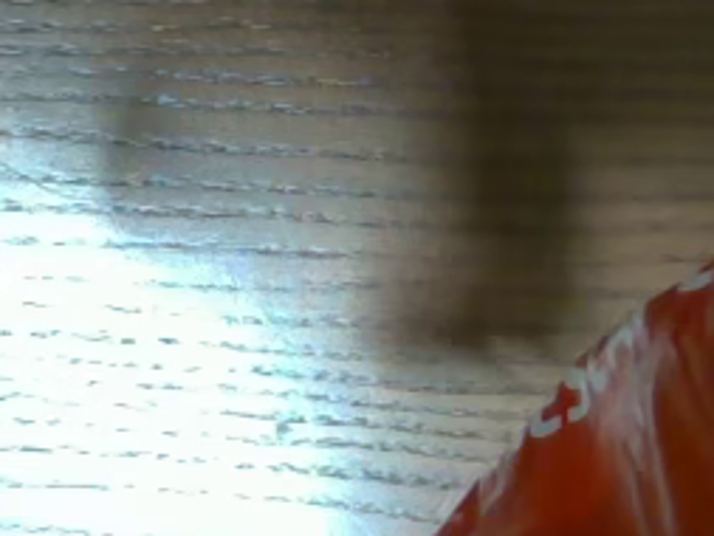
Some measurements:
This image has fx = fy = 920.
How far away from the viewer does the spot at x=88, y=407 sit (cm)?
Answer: 14.5 cm
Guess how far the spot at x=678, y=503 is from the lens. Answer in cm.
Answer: 7.3 cm
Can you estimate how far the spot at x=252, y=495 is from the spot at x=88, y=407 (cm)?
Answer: 3.1 cm
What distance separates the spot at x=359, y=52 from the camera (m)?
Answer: 0.128 m
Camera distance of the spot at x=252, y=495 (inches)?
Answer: 6.0 in
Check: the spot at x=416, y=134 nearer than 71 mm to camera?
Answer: no
